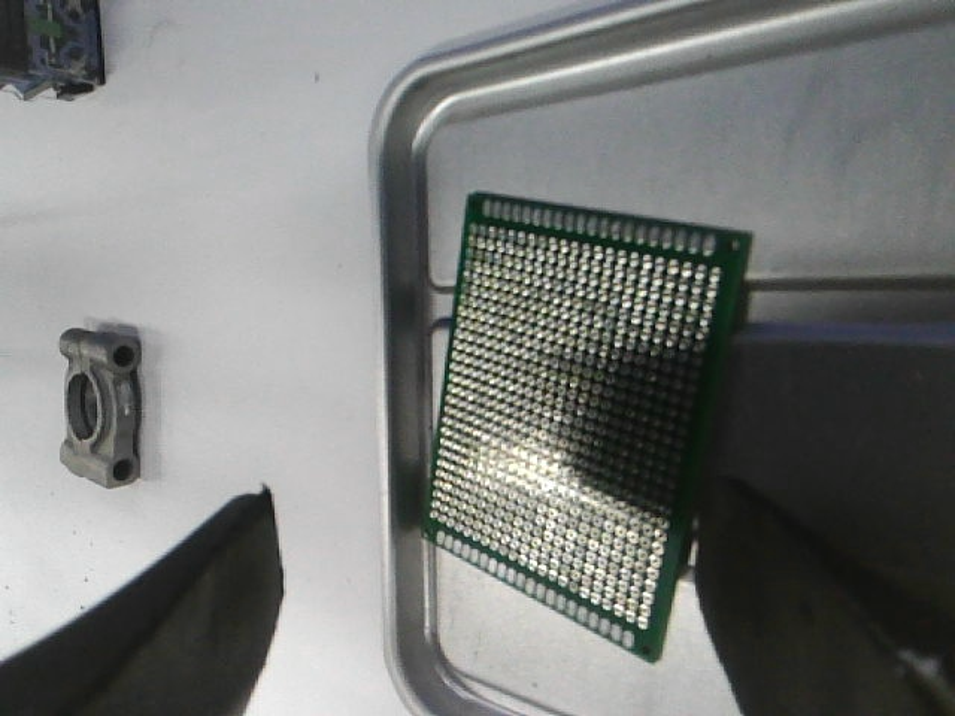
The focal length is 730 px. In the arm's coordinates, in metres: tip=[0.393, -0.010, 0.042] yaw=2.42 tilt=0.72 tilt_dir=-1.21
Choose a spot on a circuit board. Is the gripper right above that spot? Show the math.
Circuit board: pixel (594, 316)
Going straight down, the gripper lands at: (597, 497)
Gap right in the image ≈ 0.001 m
Gap up in the image ≈ 0.035 m
Image right, in the arm's axes = (cos(yaw), sin(yaw)) = (cos(2.42), sin(2.42)) = (-0.751, 0.661)
Image up, in the arm's axes = (-sin(yaw), cos(yaw)) = (-0.661, -0.751)
Move = gap right × image right + gap up × image up = 0.001 × (-0.751, 0.661) + 0.035 × (-0.661, -0.751) = (-0.024, -0.026) m
New position = tip + move = (0.393, -0.010) + (-0.024, -0.026) = (0.369, -0.036) m
Length of the move = √((-0.024)² + (-0.026)²) = 0.035 m
Lined up (within 0.02 m)? 0.035 ≥ 0.02, so no
